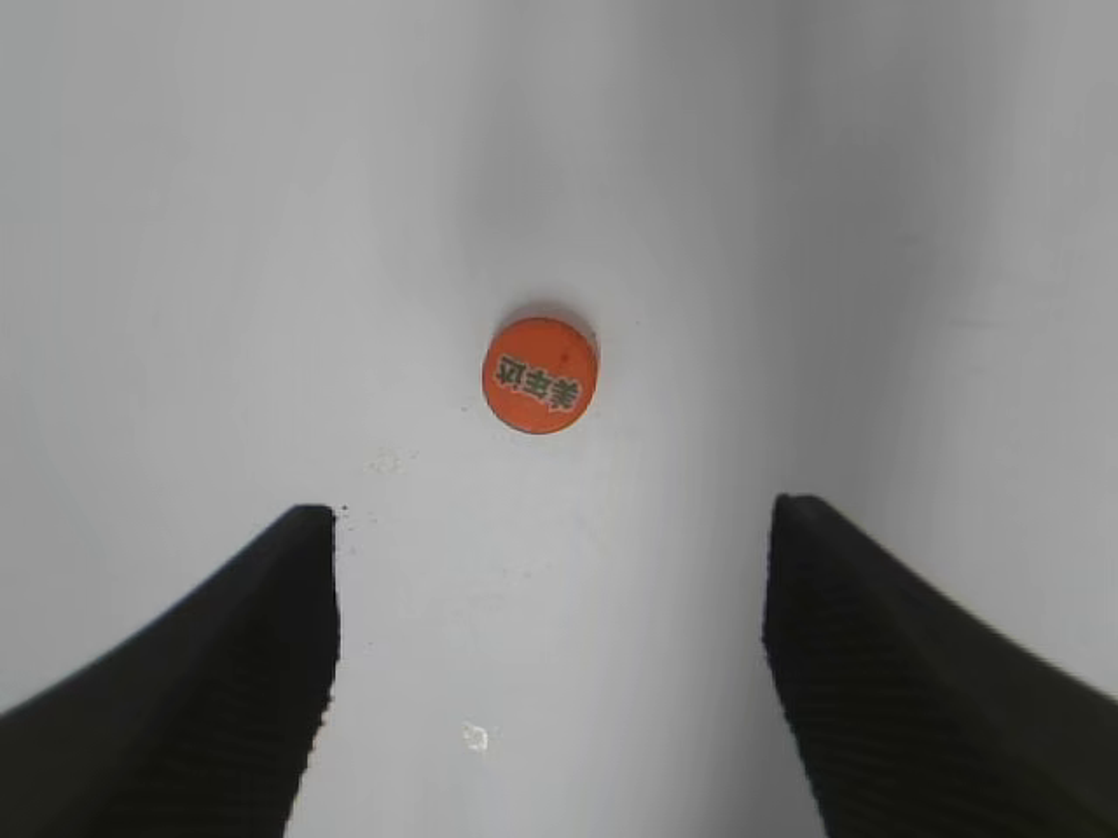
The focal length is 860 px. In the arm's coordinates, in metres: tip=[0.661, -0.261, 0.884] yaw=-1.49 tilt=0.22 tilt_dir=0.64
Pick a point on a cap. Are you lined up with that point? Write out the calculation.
Cap: pixel (544, 370)
Where the gripper would land: (592, 398)
Gap right in the picture ≈ -0.011 m
Gap up in the picture ≈ 0.008 m
Picture right, in the arm's axes = (cos(yaw), sin(yaw)) = (cos(-1.49), sin(-1.49)) = (0.081, -0.997)
Picture up, in the arm's axes = (-sin(yaw), cos(yaw)) = (0.997, 0.081)
Move = gap right · picture right + gap up · picture up = -0.011 · (0.081, -0.997) + 0.008 · (0.997, 0.081) = (0.007, 0.012) m
New position = tip + move = (0.661, -0.261) + (0.007, 0.012) = (0.668, -0.249) m
Length of the move = √(0.007² + 0.012²) = 0.014 m
Lined up (within 0.02 m)? 0.014 < 0.02, so yes
